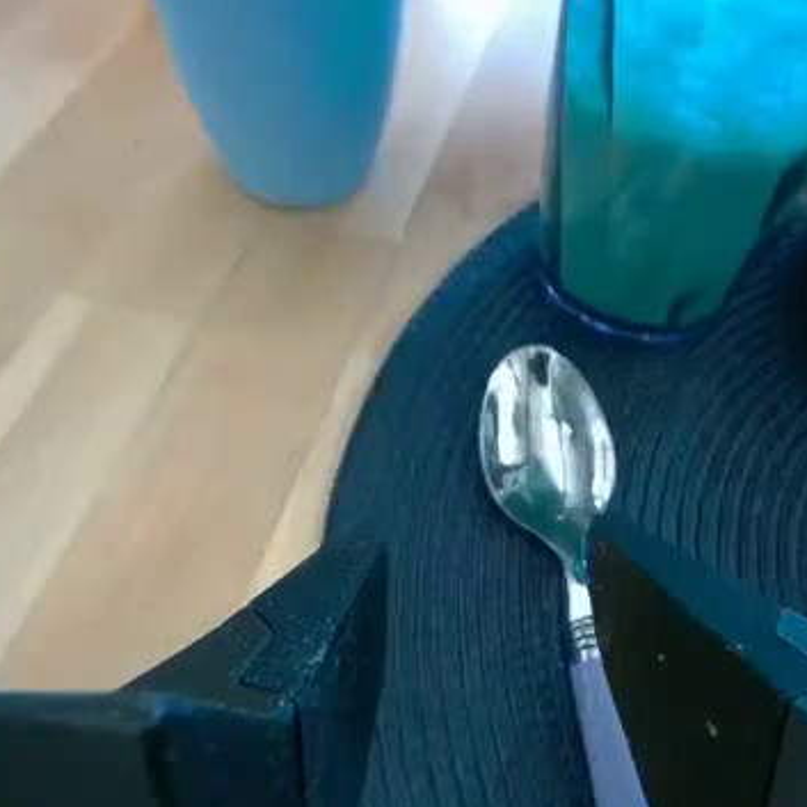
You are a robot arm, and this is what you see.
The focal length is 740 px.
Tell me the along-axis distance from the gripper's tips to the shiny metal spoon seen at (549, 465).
~7.6 cm.
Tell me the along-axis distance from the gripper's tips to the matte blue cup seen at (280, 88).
~12.8 cm.
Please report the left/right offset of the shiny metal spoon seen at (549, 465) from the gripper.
Right by 2.3 cm.
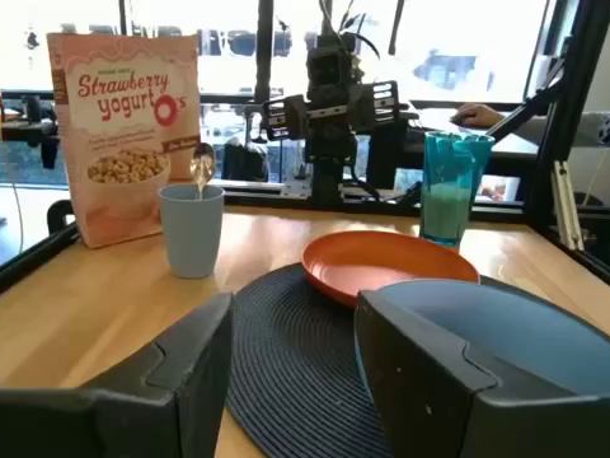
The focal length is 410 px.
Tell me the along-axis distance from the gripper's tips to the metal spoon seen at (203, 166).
~40.8 cm.
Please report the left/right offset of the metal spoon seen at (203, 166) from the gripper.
Left by 7.5 cm.
